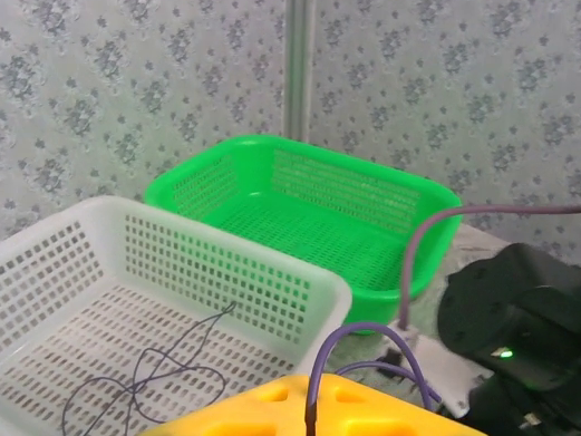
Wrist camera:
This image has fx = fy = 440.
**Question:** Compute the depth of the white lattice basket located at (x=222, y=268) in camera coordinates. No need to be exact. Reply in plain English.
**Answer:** Measured from the camera, the white lattice basket located at (x=222, y=268) is 486 millimetres away.

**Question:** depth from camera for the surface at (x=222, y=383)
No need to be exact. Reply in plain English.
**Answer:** The z-distance from the camera to the surface at (x=222, y=383) is 439 millimetres.

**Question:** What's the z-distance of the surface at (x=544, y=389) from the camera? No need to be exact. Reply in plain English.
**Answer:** In this image, the depth of the surface at (x=544, y=389) is roughly 232 millimetres.

